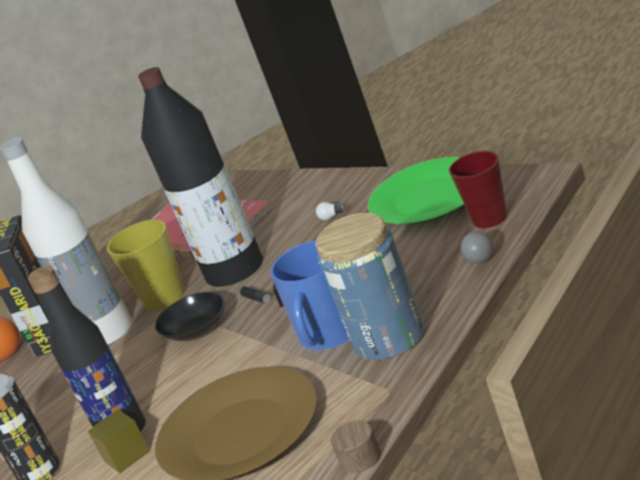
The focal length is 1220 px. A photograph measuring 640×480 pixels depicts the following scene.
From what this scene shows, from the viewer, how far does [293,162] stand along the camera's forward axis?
4208 mm

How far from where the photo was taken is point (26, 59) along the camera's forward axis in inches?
158.81

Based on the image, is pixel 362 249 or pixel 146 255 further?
pixel 146 255

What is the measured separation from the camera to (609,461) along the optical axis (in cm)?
103.6

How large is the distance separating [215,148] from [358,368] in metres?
0.389

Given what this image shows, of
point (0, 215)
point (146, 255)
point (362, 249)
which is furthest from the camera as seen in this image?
point (0, 215)

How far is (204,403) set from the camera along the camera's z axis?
1435 mm

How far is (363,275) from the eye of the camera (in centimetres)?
134.9

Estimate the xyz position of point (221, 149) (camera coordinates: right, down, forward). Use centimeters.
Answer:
(-36.0, -33.1, 446.8)

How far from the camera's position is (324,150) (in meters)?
3.491

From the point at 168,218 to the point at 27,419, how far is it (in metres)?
0.572

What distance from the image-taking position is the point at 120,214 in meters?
4.318

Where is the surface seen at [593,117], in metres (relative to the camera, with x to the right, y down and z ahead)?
(0.842, -0.377, 3.758)

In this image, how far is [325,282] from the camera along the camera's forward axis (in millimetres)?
1430

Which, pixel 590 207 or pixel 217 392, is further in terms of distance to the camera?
pixel 590 207

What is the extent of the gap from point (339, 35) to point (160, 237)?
2005mm

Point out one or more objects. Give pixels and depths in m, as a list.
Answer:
- cup (148, 263): 1.644 m
- block (119, 441): 1.382 m

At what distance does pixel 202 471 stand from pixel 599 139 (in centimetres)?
255.3
